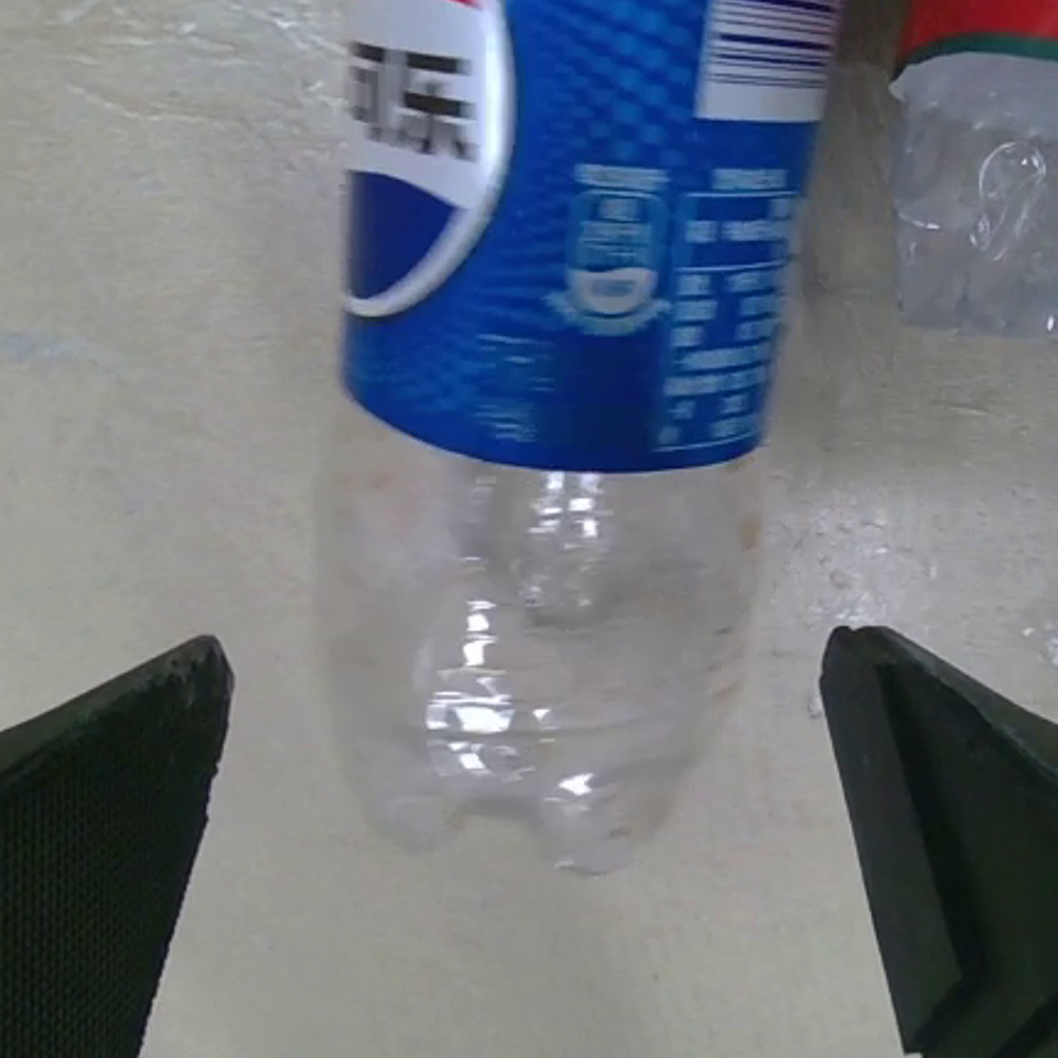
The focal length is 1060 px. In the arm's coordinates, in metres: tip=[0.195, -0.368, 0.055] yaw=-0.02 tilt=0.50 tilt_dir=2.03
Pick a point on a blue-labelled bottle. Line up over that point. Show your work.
Blue-labelled bottle: pixel (595, 15)
Spot straight below the gripper: (616, 516)
Gap right in the picture ≈ 0.010 m
Gap up in the picture ≈ 0.081 m
Picture right, in the arm's axes = (cos(yaw), sin(yaw)) = (cos(-0.02), sin(-0.02)) = (1.000, -0.020)
Picture up, in the arm's axes = (-sin(yaw), cos(yaw)) = (0.020, 1.000)
Move = gap right × picture right + gap up × picture up = 0.010 × (1.000, -0.020) + 0.081 × (0.020, 1.000) = (0.012, 0.081) m
Goal = tip + move = (0.195, -0.368) + (0.012, 0.081) = (0.207, -0.287) m
Length of the move = √(0.012² + 0.081²) = 0.082 m
Lined up already (within 0.02 m)? 0.082 ≥ 0.02, so no
